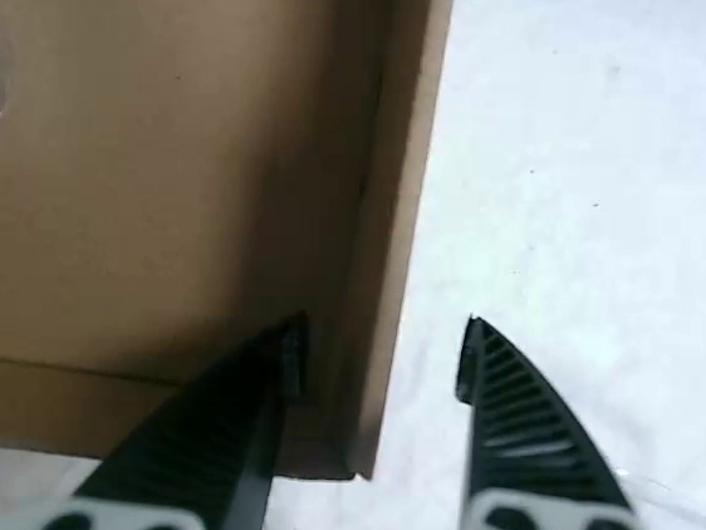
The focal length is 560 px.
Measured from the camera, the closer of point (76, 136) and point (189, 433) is point (189, 433).
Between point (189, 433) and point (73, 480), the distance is 2.8 in.
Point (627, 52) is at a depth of 6.9 in.
